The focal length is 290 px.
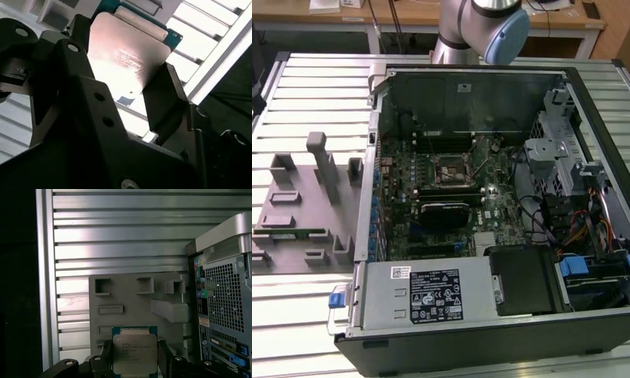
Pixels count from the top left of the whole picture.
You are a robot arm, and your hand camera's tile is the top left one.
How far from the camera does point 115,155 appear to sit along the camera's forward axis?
2.73 inches

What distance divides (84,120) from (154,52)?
0.259 ft

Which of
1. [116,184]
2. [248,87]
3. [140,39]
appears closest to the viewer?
[116,184]

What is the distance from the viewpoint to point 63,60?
9.7 cm

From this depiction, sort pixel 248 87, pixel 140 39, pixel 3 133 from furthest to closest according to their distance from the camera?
pixel 248 87, pixel 3 133, pixel 140 39

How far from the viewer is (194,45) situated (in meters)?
0.377

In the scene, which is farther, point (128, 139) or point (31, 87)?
point (31, 87)

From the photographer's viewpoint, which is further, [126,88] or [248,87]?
[248,87]

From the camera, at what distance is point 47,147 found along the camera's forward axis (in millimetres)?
72

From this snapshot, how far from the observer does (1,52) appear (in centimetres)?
8.9

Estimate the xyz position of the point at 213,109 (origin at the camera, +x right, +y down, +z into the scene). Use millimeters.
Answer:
(417, 70, 1416)

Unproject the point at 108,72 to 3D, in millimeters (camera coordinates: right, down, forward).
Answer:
(-9, -11, 149)

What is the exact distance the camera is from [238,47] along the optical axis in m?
0.375

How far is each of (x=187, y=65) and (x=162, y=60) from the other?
255mm

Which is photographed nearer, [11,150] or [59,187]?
[59,187]

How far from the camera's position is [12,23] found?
10.2 centimetres

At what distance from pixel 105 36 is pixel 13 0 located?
105 millimetres

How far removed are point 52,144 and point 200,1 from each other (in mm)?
315

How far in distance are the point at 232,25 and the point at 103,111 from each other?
326 mm

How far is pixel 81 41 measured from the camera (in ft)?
0.397

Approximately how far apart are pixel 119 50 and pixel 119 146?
78 millimetres

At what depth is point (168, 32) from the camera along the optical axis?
5.56 inches

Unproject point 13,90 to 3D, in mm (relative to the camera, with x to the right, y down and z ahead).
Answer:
(-41, -2, 101)
